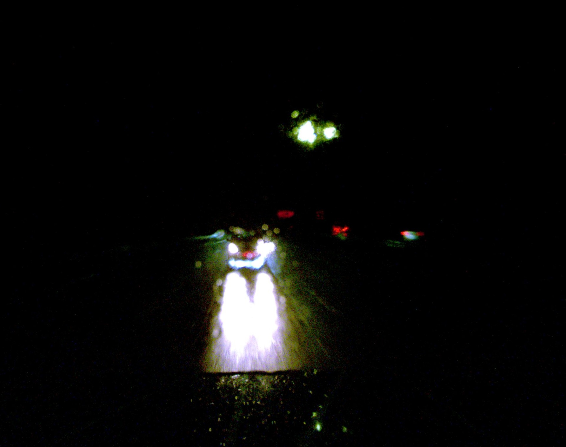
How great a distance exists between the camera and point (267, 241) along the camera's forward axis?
12.3 m

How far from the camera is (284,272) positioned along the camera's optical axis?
33.5 feet

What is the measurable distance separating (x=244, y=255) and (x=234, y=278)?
3.14 ft

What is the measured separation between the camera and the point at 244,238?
11578 millimetres

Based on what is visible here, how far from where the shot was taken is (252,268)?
10954 mm

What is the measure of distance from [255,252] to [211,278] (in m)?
2.79

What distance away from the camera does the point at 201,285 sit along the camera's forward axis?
8.04 m

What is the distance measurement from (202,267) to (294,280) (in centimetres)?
450

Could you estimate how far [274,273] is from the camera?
10.1 metres

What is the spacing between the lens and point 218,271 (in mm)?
10617

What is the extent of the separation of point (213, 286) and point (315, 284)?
2.83m

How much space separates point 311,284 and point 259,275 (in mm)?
2146

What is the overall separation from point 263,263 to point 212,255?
18.3ft

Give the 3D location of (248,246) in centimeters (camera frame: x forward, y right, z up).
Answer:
(1169, -140, -95)

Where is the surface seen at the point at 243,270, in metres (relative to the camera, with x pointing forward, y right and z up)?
(10.86, -1.50, -1.78)

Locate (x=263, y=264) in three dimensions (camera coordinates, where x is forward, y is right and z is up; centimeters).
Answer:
(1195, -81, -170)

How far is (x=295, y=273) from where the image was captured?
9.97 metres

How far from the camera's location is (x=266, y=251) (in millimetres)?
11825
